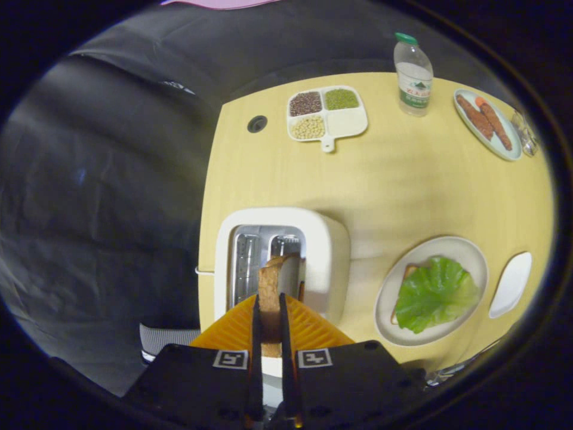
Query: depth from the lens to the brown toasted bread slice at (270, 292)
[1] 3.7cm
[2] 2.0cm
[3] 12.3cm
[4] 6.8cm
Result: 3
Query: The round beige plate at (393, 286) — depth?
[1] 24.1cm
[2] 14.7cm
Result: 1
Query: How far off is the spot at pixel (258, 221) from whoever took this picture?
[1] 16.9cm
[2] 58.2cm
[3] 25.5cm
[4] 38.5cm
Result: 1
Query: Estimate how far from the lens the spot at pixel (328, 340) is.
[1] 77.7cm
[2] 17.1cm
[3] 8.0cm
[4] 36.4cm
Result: 3
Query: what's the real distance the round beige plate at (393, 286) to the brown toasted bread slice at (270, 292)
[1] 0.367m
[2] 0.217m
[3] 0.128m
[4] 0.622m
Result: 2
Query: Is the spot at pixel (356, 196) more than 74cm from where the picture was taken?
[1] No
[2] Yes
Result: 1
